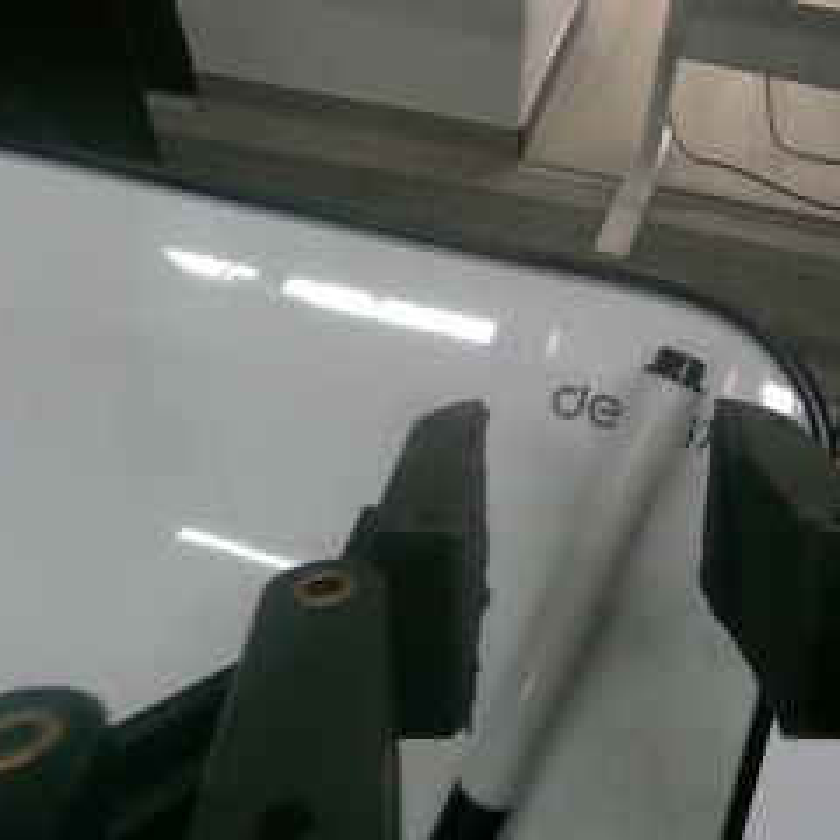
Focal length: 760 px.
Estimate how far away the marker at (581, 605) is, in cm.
11.9
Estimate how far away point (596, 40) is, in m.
2.005
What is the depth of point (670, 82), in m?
1.505
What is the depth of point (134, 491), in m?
0.134
